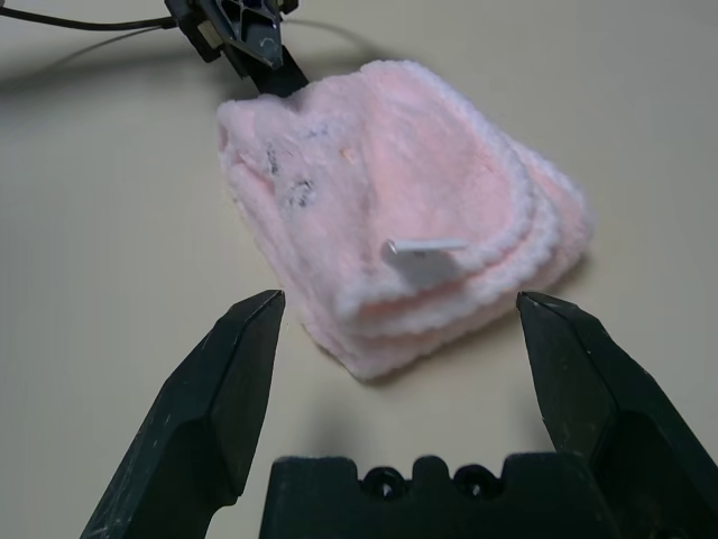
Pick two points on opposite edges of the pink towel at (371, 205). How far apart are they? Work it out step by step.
True size ≈ 13.1 cm
Endpoints: (268, 259), (507, 136)
Apparent size = √((507 - 268)² + (259 - 136)²) = 269 px
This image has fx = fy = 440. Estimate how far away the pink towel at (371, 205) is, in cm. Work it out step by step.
Depth = focal length × true size / apparent size = 440 × 13.1 / 269 = 21.4 cm
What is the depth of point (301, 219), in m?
0.180
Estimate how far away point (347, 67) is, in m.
0.331
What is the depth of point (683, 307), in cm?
19.8
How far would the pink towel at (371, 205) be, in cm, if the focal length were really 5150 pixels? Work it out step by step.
Depth = focal length × true size / apparent size = 5150 × 13.1 / 269 = 250.8 cm
